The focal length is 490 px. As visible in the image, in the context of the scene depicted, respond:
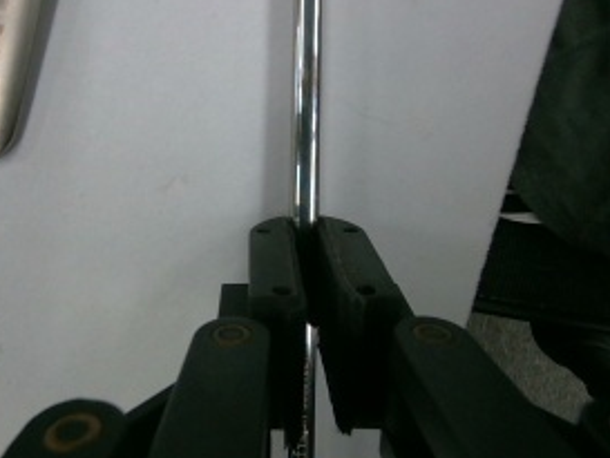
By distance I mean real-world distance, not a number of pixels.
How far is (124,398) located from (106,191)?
50 mm

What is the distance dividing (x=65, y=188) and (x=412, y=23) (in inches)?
3.26

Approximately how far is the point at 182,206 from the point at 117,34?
0.038 metres

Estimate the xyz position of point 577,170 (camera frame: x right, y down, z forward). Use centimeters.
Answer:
(11.7, -2.5, 21.9)

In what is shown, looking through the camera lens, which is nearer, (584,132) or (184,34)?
(184,34)

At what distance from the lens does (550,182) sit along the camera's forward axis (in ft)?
0.745

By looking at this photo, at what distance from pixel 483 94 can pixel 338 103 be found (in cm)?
3.3

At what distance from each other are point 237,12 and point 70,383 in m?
0.092

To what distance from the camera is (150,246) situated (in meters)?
0.107

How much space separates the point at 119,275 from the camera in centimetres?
10.7

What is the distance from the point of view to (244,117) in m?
0.104

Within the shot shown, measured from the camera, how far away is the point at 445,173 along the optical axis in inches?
4.52

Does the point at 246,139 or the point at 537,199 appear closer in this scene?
the point at 246,139

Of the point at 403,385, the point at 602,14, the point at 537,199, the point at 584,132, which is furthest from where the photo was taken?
the point at 537,199

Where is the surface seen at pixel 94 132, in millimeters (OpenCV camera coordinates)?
(-45, -20, 99)

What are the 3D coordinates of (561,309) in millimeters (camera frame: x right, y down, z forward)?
(140, 44, 279)

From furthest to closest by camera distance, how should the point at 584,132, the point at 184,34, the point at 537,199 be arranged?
the point at 537,199
the point at 584,132
the point at 184,34

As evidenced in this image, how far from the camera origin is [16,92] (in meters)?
0.093

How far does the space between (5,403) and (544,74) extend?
20.2 centimetres

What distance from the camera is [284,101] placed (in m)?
0.105

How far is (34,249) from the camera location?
4.02 inches

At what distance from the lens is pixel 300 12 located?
0.326 ft

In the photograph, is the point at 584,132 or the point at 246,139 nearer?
the point at 246,139
